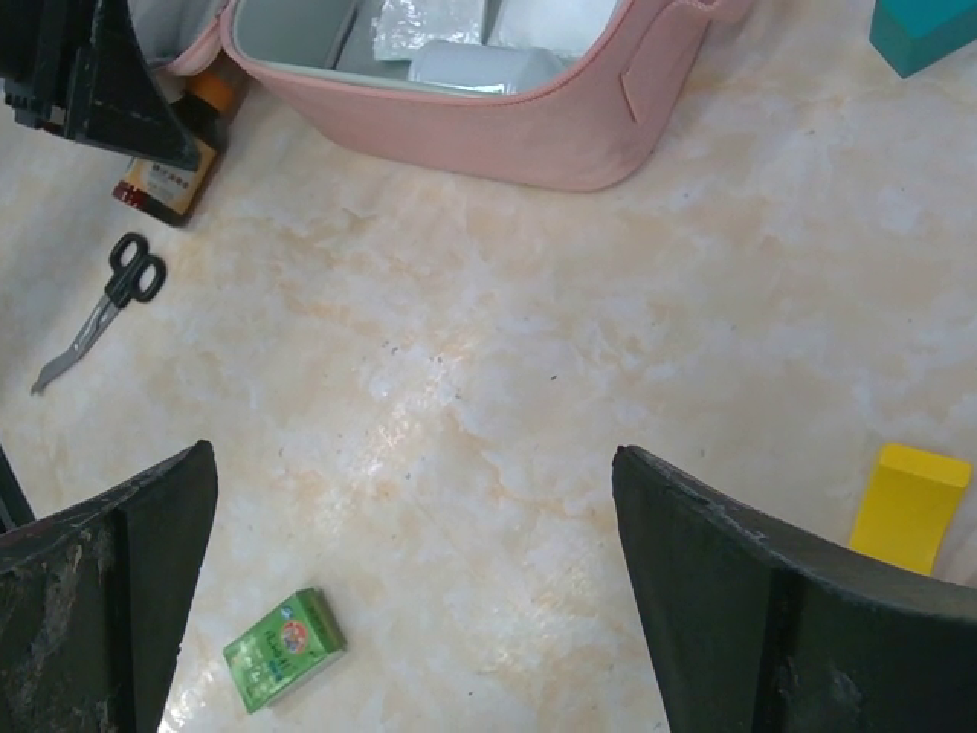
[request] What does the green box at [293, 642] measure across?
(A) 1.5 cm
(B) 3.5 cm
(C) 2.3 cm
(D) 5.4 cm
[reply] B
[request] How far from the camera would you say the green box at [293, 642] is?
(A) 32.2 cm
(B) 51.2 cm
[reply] A
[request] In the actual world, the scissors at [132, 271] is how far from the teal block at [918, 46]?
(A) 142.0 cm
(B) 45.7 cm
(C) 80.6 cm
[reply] B
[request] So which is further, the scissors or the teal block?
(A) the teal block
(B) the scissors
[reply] B
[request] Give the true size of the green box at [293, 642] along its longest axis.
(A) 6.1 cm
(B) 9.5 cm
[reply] A
